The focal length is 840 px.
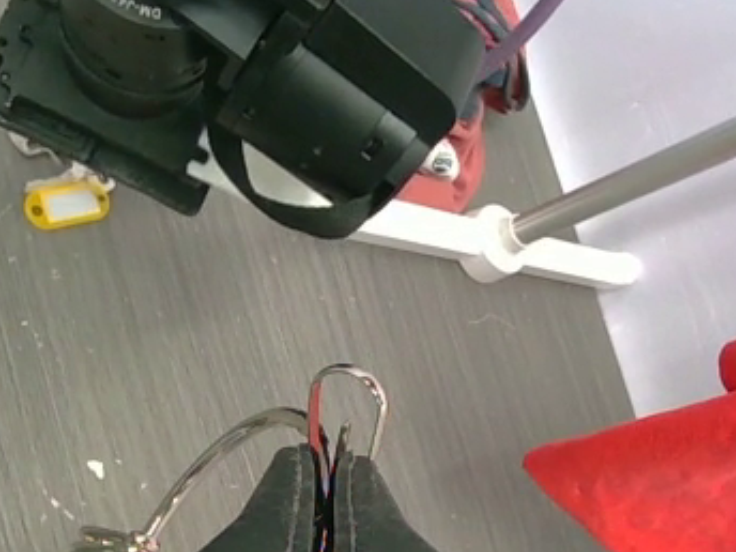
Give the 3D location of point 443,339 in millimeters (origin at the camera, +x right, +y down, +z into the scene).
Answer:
(56, 48, 628)

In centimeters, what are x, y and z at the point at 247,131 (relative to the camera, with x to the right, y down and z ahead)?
(-3.7, -4.3, 26.0)

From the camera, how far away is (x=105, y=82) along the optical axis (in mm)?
294

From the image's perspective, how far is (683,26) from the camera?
2.445ft

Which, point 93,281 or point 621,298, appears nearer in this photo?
point 93,281

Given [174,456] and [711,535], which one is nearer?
[711,535]

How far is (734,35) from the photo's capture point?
28.21 inches

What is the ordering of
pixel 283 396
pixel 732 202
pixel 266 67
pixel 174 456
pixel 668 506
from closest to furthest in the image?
pixel 266 67
pixel 668 506
pixel 174 456
pixel 283 396
pixel 732 202

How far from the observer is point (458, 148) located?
26.20 inches

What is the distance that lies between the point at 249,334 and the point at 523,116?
40.5 centimetres

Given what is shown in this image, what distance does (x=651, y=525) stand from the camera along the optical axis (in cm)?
42.4

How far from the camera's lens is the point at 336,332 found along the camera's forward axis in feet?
1.83

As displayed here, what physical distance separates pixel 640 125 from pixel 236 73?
60.3cm

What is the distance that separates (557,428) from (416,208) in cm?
21.9

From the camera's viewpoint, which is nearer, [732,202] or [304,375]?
[304,375]

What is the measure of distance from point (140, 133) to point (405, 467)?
0.32 m

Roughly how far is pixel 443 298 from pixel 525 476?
0.15 metres

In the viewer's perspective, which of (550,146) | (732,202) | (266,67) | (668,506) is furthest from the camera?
(550,146)

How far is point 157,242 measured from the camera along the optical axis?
1.617 ft

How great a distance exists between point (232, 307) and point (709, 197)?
446 mm

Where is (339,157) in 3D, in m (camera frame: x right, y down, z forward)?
(-0.009, -0.035, 0.258)

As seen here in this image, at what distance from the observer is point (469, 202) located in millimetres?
704

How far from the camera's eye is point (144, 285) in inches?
18.78
